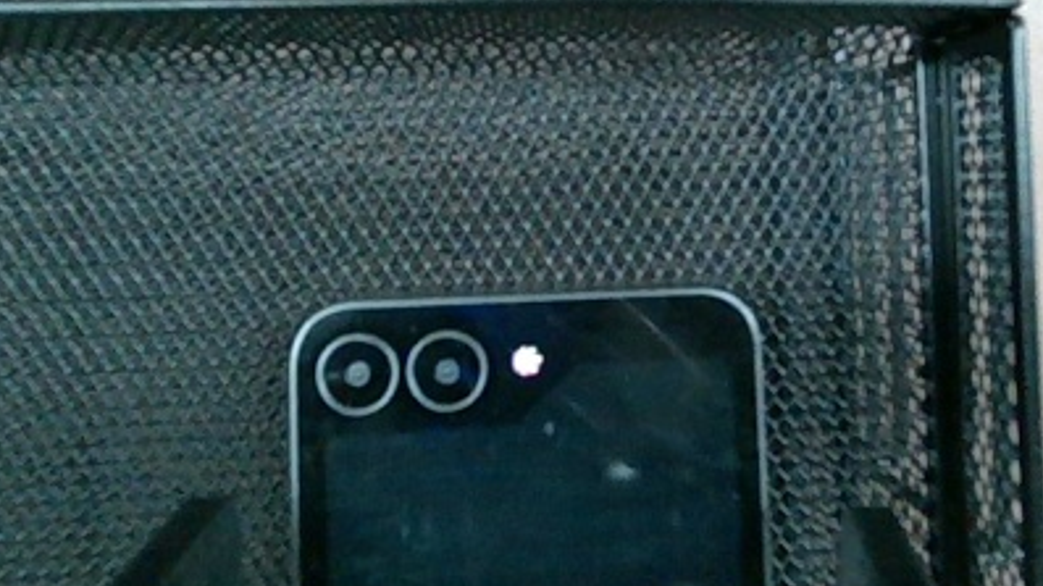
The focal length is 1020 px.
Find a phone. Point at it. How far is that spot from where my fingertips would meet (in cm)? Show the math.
Where the fingertips would meet: at (549, 529), depth ≈ 16.4 cm
Phone: at (532, 484), depth ≈ 15.6 cm
Forward = object depth − fingertip depth = 15.6 − 16.4 = -0.8 cm
Right of the fingertips ≈ -0.2 cm
Down from the fingertips ≈ -1.0 cm
Distance = √(forward² + right² + down²) = √((-0.8)² + (-0.2)² + (-1.0)²) = 1.3 cm
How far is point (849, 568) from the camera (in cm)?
13.9
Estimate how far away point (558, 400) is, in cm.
15.7
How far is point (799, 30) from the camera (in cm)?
16.7
